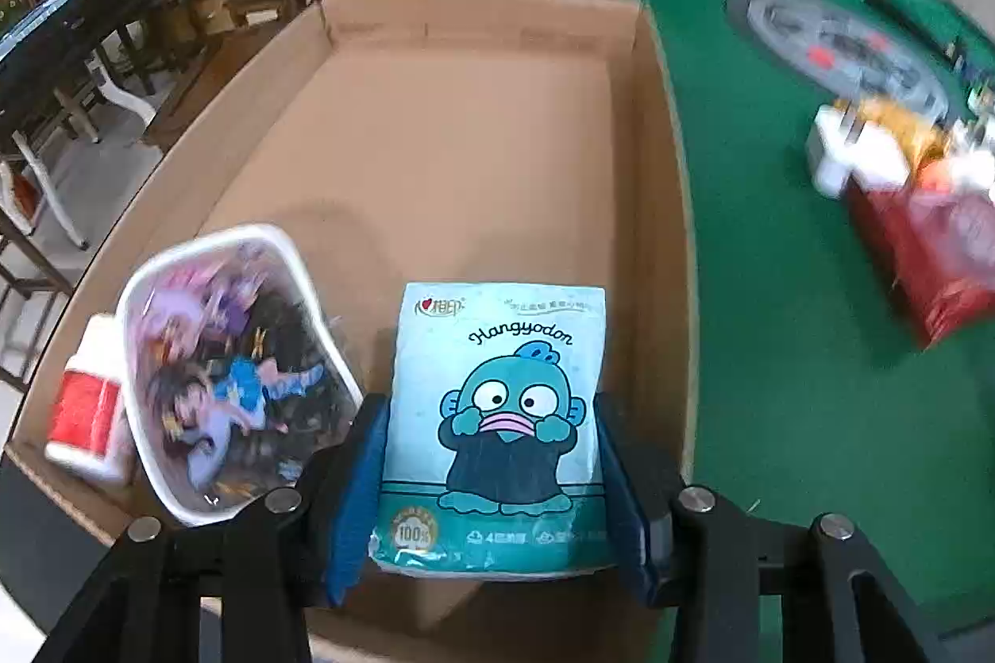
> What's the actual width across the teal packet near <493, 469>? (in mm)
Around 46 mm across.
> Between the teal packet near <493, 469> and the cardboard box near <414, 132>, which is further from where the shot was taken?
It's the cardboard box.
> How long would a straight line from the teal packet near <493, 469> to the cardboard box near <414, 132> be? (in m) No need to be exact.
Roughly 0.18 m in a straight line.
